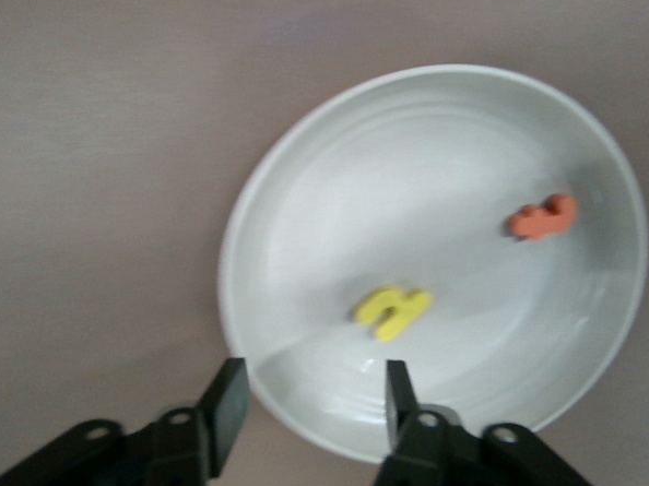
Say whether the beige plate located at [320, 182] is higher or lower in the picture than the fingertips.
higher
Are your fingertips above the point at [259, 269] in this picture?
no
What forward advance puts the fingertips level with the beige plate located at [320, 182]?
40 millimeters
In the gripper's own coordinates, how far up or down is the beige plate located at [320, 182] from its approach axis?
77 millimeters up
